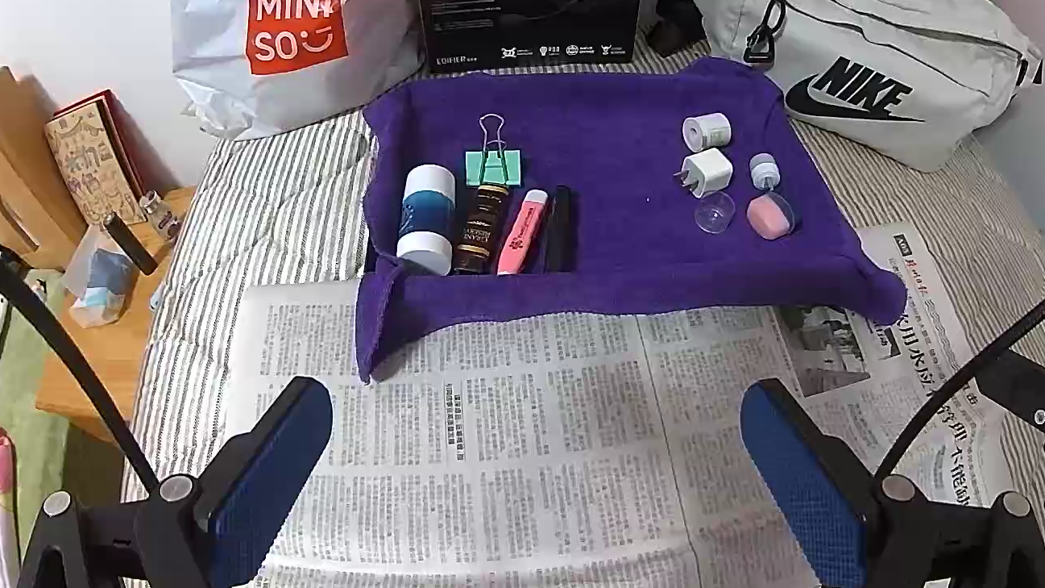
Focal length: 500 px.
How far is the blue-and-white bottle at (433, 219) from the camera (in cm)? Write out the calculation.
Real size: about 3.4 cm
Opposite edges: (401, 215), (453, 222)
Size in the image = sqrt((453 - 401)^2 + (222 - 215)^2) = 52 px
Depth = focal length * real size / size in the image = 500 * 3.4 / 52 = 32.7 cm
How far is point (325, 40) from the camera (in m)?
0.344
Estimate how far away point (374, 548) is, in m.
0.215
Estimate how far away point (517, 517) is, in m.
0.230
